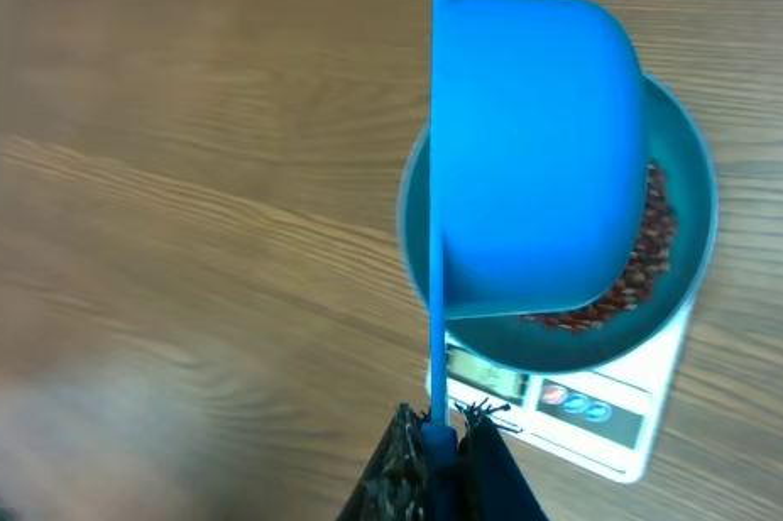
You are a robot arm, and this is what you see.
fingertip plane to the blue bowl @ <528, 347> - 184 mm
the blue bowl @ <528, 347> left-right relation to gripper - right
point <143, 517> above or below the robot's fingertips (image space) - below
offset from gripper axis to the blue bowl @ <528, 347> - 38 mm right / 111 mm down
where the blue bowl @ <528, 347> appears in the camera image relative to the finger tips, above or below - above
